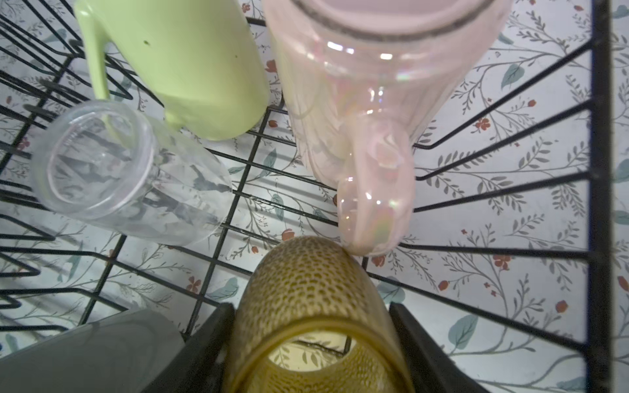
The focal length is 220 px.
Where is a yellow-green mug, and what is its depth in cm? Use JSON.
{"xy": [186, 44], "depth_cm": 11.8}
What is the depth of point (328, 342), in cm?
16.9
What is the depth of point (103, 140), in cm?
11.3
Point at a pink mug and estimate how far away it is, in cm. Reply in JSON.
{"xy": [346, 86], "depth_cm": 7.1}
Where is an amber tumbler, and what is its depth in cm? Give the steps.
Pixel: (311, 292)
Endpoints: (236, 314), (388, 314)
Span in the image = 388 − 236 = 152 px
Actual span ≈ 5.2 cm
Depth = focal length × actual span ÷ span in the image = 220 × 5.2 ÷ 152 = 7.5 cm
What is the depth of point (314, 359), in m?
0.167
